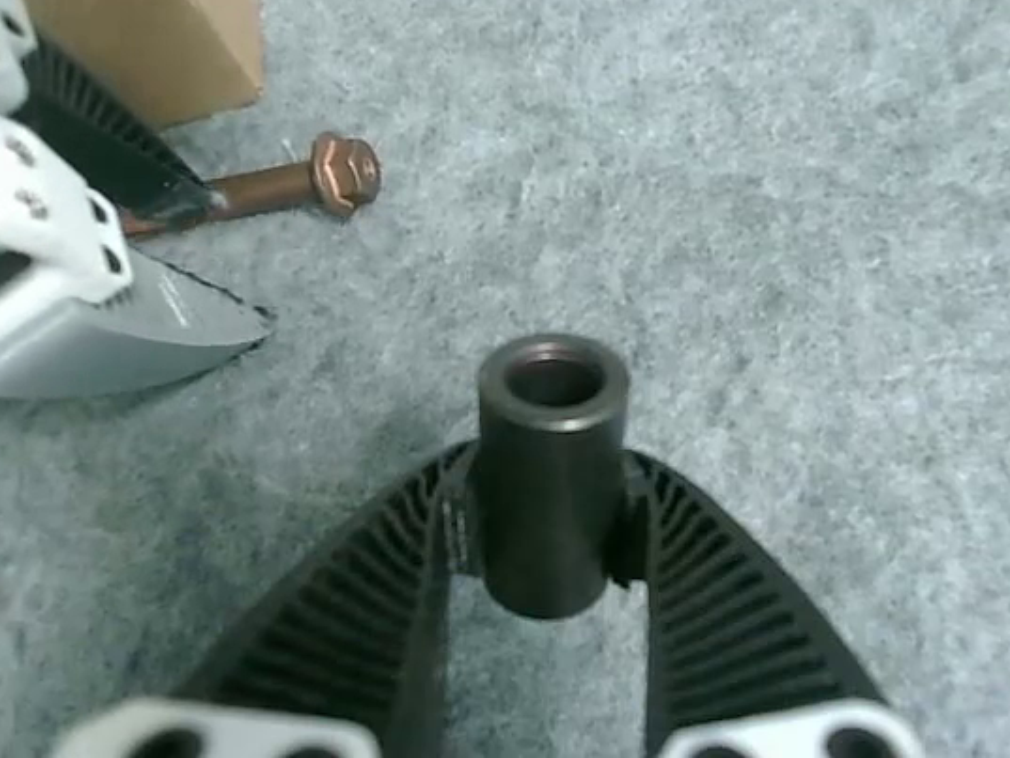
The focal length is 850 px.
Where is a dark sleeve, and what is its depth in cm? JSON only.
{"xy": [550, 505], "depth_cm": 10.9}
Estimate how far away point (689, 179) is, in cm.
19.7
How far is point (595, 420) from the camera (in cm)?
10.4
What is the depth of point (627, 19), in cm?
22.3
